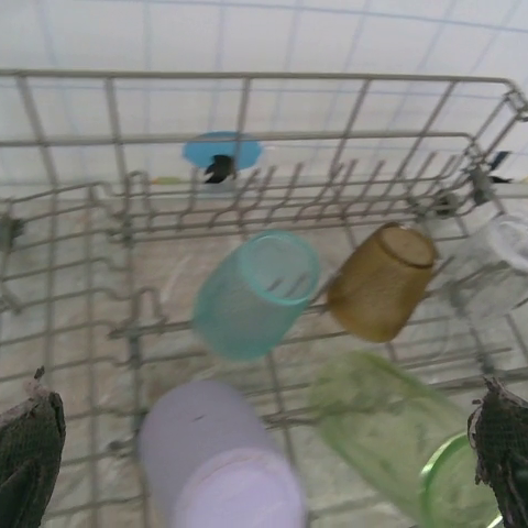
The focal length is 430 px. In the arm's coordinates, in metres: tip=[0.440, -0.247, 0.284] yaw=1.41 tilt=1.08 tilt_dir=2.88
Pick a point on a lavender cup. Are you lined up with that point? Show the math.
Lavender cup: at (218, 462)
Going straight down, the gripper lands at: (223, 481)
Offset right in the image ~ -0.003 m
Offset up in the image ~ 0.007 m
Image right, in the arm's axes = (cos(yaw), sin(yaw)) = (cos(1.41), sin(1.41)) = (0.160, 0.987)
Image up, in the arm's axes = (-sin(yaw), cos(yaw)) = (-0.987, 0.160)
Move = offset right * image right + offset up * image up = -0.003 * (0.160, 0.987) + 0.007 * (-0.987, 0.160) = (-0.007, -0.002) m
Target = tip + move = (0.440, -0.247) + (-0.007, -0.002) = (0.433, -0.249) m
Distance to move = sqrt((-0.007)**2 + (-0.002)**2) = 0.007 m
Lined up (within 0.02 m)? 0.007 < 0.02, so yes
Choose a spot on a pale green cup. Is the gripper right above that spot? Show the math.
Pale green cup: at (388, 425)
Going straight down, the gripper lands at: (223, 481)
Offset right in the image ~ 0.097 m
Offset up in the image ~ 0.035 m
Image right, in the arm's axes = (cos(yaw), sin(yaw)) = (cos(1.41), sin(1.41)) = (0.160, 0.987)
Image up, in the arm's axes = (-sin(yaw), cos(yaw)) = (-0.987, 0.160)
Move = offset right * image right + offset up * image up = 0.097 * (0.160, 0.987) + 0.035 * (-0.987, 0.160) = (-0.019, 0.101) m
Target = tip + move = (0.440, -0.247) + (-0.019, 0.101) = (0.421, -0.146) m
Distance to move = sqrt((-0.019)**2 + 0.101**2) = 0.103 m
Lined up (within 0.02 m)? 0.103 >= 0.02, so no
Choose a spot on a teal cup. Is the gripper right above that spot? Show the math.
Teal cup: at (254, 292)
Going straight down, the gripper lands at: (223, 481)
Offset right in the image ~ 0.016 m
Offset up in the image ~ 0.108 m
Image right, in the arm's axes = (cos(yaw), sin(yaw)) = (cos(1.41), sin(1.41)) = (0.160, 0.987)
Image up, in the arm's axes = (-sin(yaw), cos(yaw)) = (-0.987, 0.160)
Move = offset right * image right + offset up * image up = 0.016 * (0.160, 0.987) + 0.108 * (-0.987, 0.160) = (-0.104, 0.033) m
Target = tip + move = (0.440, -0.247) + (-0.104, 0.033) = (0.336, -0.214) m
Distance to move = sqrt((-0.104)**2 + 0.033**2) = 0.109 m
Lined up (within 0.02 m)? 0.109 >= 0.02, so no
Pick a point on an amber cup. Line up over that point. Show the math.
Amber cup: at (382, 281)
Going straight down, the gripper lands at: (223, 481)
Offset right in the image ~ 0.116 m
Offset up in the image ~ 0.142 m
Image right, in the arm's axes = (cos(yaw), sin(yaw)) = (cos(1.41), sin(1.41)) = (0.160, 0.987)
Image up, in the arm's axes = (-sin(yaw), cos(yaw)) = (-0.987, 0.160)
Move = offset right * image right + offset up * image up = 0.116 * (0.160, 0.987) + 0.142 * (-0.987, 0.160) = (-0.122, 0.137) m
Target = tip + move = (0.440, -0.247) + (-0.122, 0.137) = (0.318, -0.110) m
Distance to move = sqrt((-0.122)**2 + 0.137**2) = 0.183 m
Already lined up (within 0.02 m)? 0.183 >= 0.02, so no
